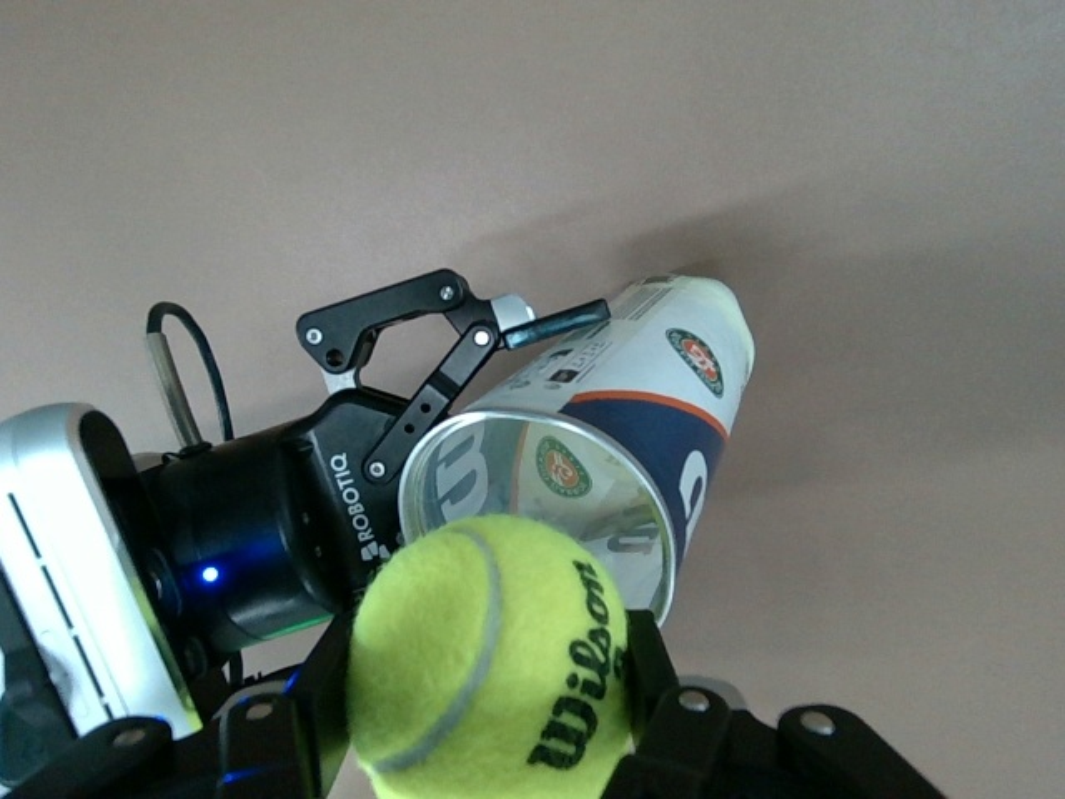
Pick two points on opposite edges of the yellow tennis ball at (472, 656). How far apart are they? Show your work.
Actual size ≈ 5.9 cm
Endpoints: (350, 656), (626, 656)
Size in pixels = 626 − 350 = 276 px
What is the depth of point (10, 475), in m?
0.145
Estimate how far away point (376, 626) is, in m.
0.134
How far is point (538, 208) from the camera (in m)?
0.351
